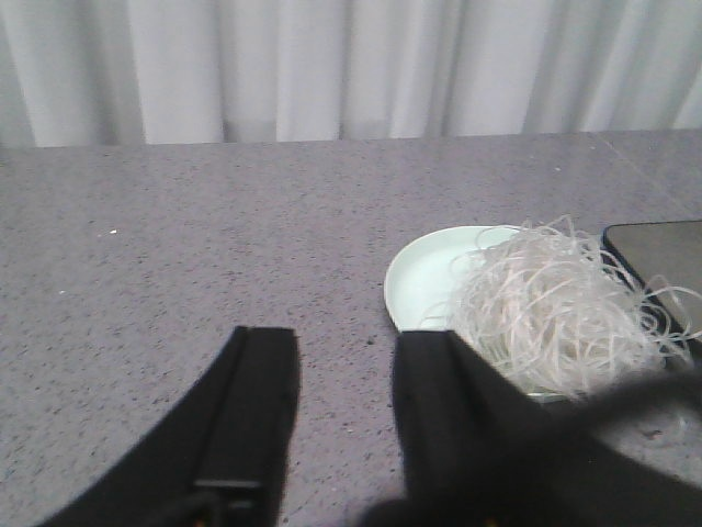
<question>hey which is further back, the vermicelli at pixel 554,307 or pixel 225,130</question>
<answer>pixel 225,130</answer>
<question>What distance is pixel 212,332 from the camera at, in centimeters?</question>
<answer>39.7</answer>
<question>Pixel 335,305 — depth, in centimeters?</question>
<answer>42.4</answer>
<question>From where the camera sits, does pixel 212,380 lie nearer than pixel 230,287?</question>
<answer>Yes.</answer>
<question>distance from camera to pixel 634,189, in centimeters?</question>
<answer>59.5</answer>
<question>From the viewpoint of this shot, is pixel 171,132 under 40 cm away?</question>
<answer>No.</answer>
